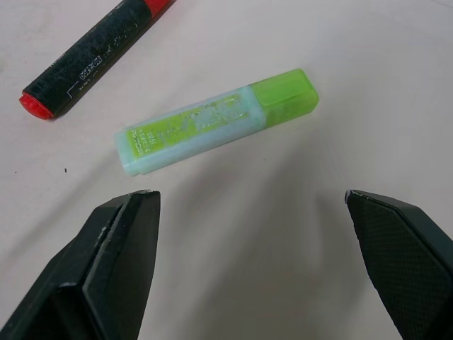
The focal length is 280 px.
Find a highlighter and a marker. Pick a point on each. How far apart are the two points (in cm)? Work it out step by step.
Highlighter: pixel (216, 121), depth ~ 13.7 cm
Marker: pixel (93, 58), depth ~ 14.6 cm
Offset in the image plane ~ 7.4 cm
Depth offset = 14.6 - 13.7 = 0.9 cm
Total distance = sqrt(offset in the image plane**2 + depth offset**2) = sqrt(7.4**2 + 0.9**2) = 7.5 cm
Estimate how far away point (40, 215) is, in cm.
12.8
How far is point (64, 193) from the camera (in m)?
0.13
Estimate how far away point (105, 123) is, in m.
0.15
